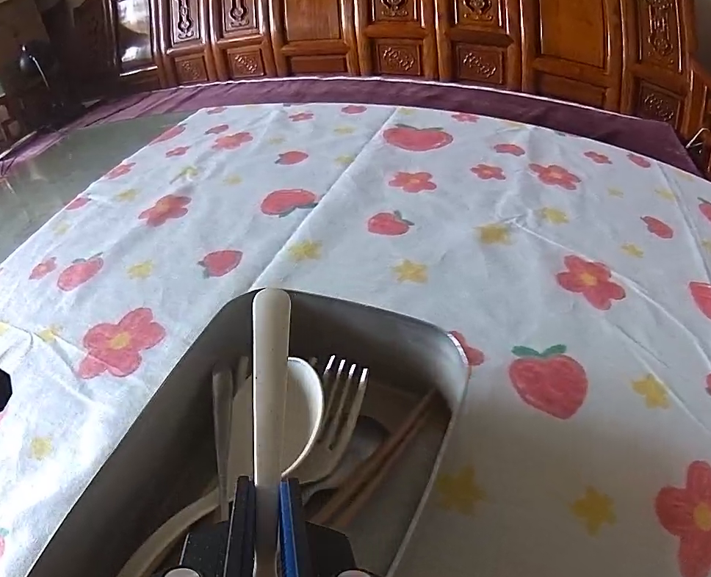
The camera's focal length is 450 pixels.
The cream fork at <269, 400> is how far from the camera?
approximately 12.3 cm
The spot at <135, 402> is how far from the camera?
approximately 24.2 cm
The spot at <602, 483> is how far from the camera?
approximately 19.1 cm
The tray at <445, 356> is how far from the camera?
approximately 19.7 cm
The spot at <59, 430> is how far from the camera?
approximately 22.7 cm
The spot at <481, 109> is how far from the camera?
approximately 91.6 cm
